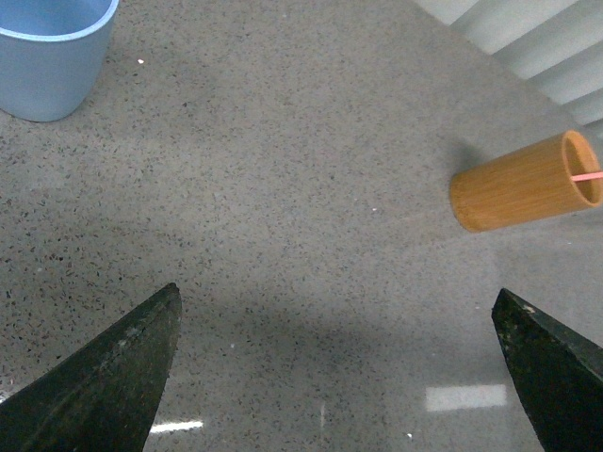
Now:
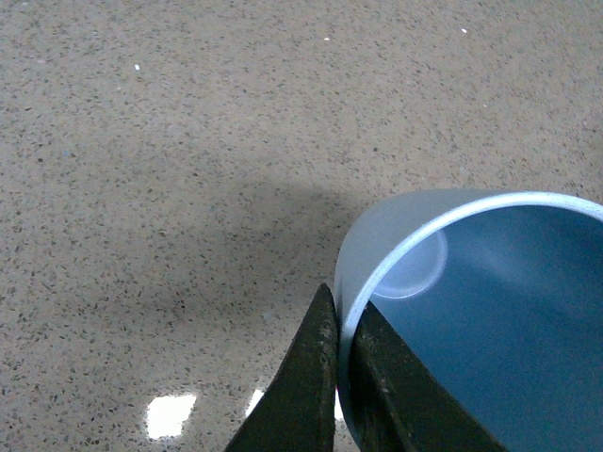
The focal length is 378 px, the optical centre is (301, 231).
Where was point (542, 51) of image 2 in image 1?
[419, 77]
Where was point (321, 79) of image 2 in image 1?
[277, 40]
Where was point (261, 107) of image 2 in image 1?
[231, 44]
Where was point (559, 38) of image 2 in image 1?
[429, 73]
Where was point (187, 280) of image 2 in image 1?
[158, 149]
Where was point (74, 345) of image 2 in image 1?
[53, 173]
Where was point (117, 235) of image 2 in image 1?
[103, 98]
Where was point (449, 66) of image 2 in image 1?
[363, 64]
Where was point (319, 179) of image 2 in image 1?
[267, 108]
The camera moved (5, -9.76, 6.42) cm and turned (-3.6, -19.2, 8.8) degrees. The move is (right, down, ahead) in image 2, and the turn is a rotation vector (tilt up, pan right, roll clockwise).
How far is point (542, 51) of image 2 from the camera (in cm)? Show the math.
Same point in image 1: (419, 77)
Lens distortion: small
Corrected for the turn = (419, 77) rotated by (3.6, 19.2, -8.8) degrees = (553, -13)
Shift in y = -13 − 51 = -64 px
Pixels from centre = -13 − 231 = -244 px
Depth = (focal length × move down − pixels from centre × move ahead) / shift = (378 × (-9.76) − (-244) × 6.42) / (-64) = (-3689.28 − (-1566.48)) / (-64) = -2122.8 / (-64) = 33.2 cm
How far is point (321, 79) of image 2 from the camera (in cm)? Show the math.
Same point in image 1: (277, 40)
Lens distortion: small
Corrected for the turn = (277, 40) rotated by (3.6, 19.2, -8.8) degrees = (374, 1)
Shift in y = 1 − 79 = -78 px
Pixels from centre = 1 − 231 = -230 px
Depth = (focal length × move down − pixels from centre × move ahead) / shift = (378 × (-9.76) − (-230) × 6.42) / (-78) = (-3689.28 − (-1476.6)) / (-78) = -2212.68 / (-78) = 28.4 cm
